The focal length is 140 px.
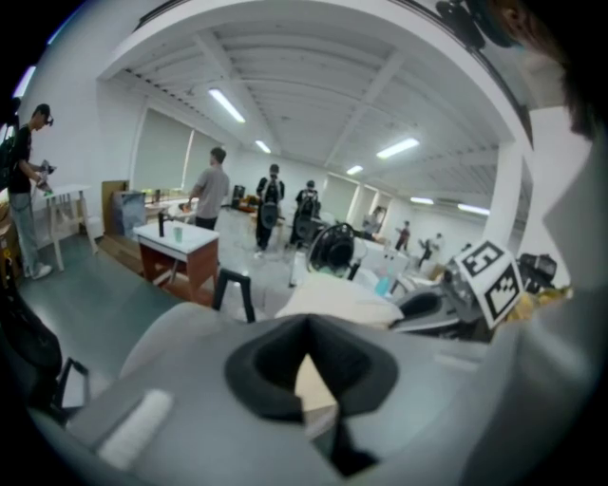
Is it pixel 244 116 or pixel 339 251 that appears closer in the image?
pixel 339 251

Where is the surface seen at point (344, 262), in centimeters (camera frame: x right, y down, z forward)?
(25.6, 12.1, 89.2)

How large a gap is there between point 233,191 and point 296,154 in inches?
113.56

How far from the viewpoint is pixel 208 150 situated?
11.881 ft

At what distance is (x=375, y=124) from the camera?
197.2 cm

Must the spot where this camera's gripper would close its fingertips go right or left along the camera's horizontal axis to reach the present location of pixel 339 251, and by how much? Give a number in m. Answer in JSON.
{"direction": "right", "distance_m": 0.204}

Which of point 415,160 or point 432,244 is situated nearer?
point 415,160

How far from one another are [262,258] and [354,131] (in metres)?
3.216

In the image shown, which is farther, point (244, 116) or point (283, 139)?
point (283, 139)

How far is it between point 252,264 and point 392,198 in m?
5.369

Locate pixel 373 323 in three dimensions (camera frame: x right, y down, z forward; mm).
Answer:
(92, 106, 164)

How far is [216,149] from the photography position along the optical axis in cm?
142.1

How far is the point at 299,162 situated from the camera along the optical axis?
4.806 meters

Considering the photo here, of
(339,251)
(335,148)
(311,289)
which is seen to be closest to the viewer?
(311,289)

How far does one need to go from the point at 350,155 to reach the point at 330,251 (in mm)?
4347

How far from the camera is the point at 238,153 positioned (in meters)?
4.774

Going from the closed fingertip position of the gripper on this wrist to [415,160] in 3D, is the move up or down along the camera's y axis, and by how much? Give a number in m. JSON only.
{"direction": "up", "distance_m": 2.032}

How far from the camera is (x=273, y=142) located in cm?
401.2

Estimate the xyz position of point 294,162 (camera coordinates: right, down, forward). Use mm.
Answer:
(-347, -2974, 4812)

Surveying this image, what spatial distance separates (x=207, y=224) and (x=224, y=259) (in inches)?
25.72

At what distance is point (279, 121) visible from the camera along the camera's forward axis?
9.234 ft

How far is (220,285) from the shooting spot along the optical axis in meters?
0.459

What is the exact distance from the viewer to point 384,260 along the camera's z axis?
3.351m

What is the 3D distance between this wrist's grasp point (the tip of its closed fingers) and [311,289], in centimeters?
13.7

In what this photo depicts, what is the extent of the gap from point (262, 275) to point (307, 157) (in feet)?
15.084

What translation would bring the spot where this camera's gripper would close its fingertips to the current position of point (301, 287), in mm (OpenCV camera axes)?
(-13, 29, 151)

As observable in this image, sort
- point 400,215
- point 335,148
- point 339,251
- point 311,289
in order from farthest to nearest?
point 400,215 > point 335,148 > point 339,251 > point 311,289
